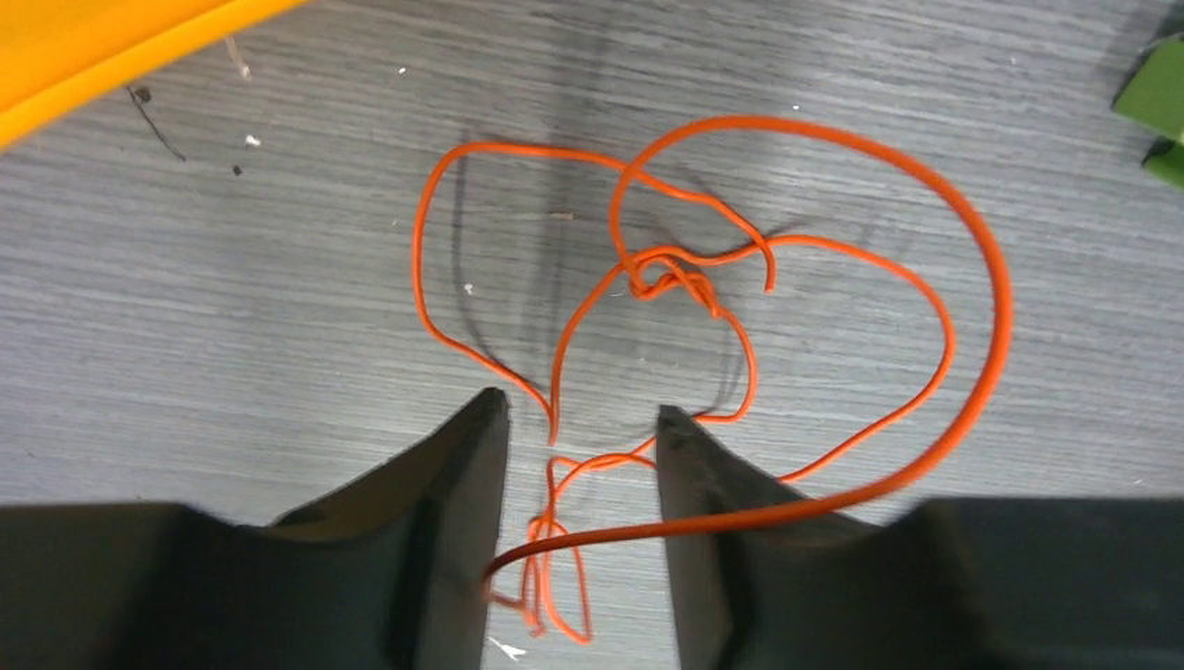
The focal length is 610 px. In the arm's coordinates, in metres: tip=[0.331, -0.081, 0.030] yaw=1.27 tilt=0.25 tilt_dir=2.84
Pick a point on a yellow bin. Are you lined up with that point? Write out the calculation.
Yellow bin: at (80, 45)
Going straight down, the gripper lands at: (580, 364)
Offset right in the image ≈ -0.069 m
Offset up in the image ≈ 0.087 m
Image right, in the arm's axes = (cos(yaw), sin(yaw)) = (cos(1.27), sin(1.27)) = (0.296, 0.955)
Image up, in the arm's axes = (-sin(yaw), cos(yaw)) = (-0.955, 0.296)
Move = offset right * image right + offset up * image up = -0.069 * (0.296, 0.955) + 0.087 * (-0.955, 0.296) = (-0.104, -0.040) m
New position = tip + move = (0.331, -0.081) + (-0.104, -0.040) = (0.227, -0.121) m
Distance to move = sqrt((-0.104)^2 + (-0.040)^2) = 0.111 m
Lined up (within 0.02 m)? 0.111 >= 0.02, so no
